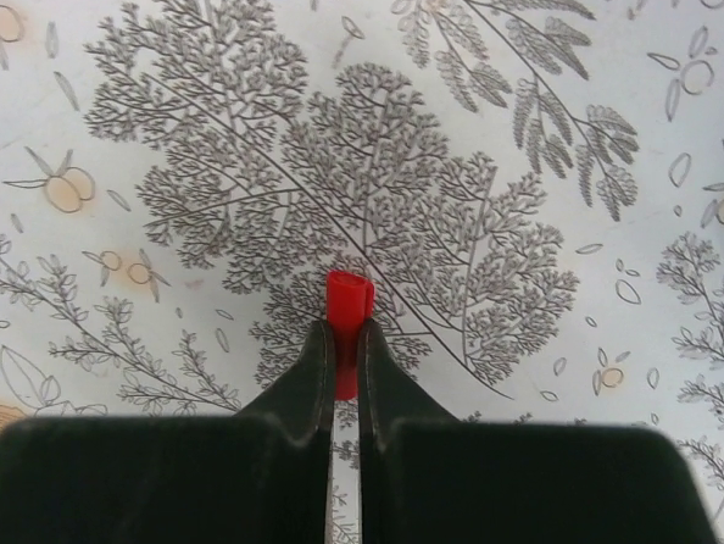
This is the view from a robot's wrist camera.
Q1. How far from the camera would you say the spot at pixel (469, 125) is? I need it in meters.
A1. Roughly 0.128m from the viewpoint.

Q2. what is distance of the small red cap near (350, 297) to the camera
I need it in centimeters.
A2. Roughly 13.9cm.

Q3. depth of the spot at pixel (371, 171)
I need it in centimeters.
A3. Close to 13.3cm.

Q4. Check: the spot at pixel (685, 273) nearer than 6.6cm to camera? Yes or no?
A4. No

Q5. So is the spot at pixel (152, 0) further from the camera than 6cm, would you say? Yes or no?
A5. Yes

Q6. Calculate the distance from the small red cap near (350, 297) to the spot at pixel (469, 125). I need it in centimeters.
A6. Close to 5.8cm.

